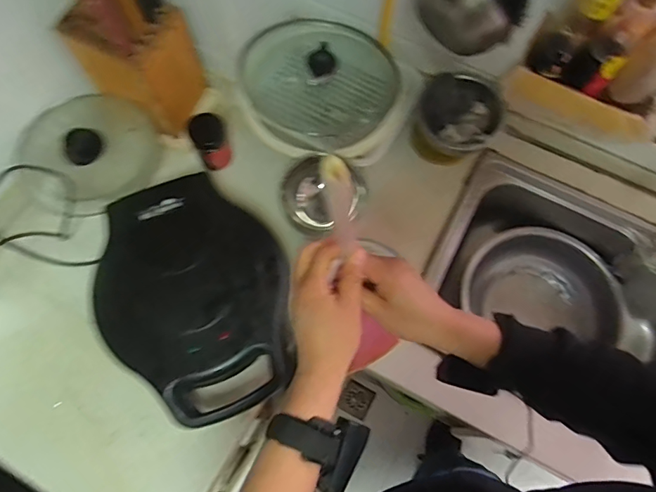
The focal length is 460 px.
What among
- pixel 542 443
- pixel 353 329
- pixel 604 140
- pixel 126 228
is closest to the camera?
pixel 353 329

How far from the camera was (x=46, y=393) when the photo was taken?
0.786m

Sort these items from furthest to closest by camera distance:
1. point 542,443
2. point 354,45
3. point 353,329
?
point 354,45 → point 542,443 → point 353,329

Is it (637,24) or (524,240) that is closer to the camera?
(637,24)

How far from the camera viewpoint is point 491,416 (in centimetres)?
72.0

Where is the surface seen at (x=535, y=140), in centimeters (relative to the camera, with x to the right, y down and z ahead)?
(43.1, -21.8, 93.6)

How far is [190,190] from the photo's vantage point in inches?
31.43

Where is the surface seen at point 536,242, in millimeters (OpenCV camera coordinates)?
(464, -9, 1002)

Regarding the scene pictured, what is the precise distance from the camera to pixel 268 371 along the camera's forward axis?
716 millimetres

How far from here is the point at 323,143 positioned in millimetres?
906

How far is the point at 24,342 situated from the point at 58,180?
0.945 feet

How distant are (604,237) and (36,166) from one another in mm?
1095

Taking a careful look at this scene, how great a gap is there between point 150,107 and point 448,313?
665 millimetres

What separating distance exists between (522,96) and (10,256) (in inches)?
39.38

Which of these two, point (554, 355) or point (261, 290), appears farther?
point (261, 290)

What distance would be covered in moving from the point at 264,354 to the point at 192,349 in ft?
0.354

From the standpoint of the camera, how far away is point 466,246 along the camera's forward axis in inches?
40.68

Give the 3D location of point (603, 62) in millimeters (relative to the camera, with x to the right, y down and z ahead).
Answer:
(453, -301, 736)

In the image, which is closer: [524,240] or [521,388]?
[521,388]

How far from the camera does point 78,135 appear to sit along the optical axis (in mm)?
800

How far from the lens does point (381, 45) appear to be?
0.947 metres

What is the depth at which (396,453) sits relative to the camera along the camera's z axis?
4.516 feet

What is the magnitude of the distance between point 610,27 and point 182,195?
0.773 meters
